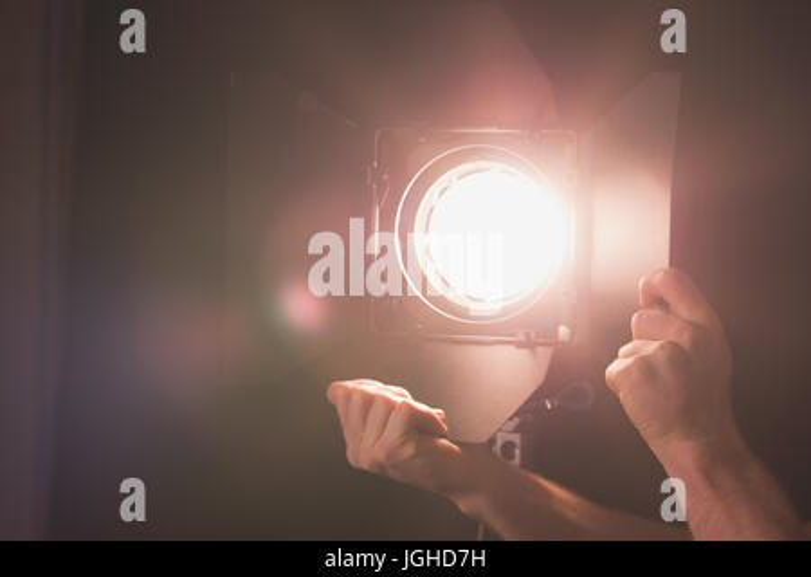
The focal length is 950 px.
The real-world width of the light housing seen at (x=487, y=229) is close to 19.1 cm.
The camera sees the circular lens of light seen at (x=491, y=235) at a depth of 80.7 cm.
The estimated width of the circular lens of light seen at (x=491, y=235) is 13.0 cm.
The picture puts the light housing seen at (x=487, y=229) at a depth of 80.8 cm.
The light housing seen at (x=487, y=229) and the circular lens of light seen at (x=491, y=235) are 0.6 cm apart.
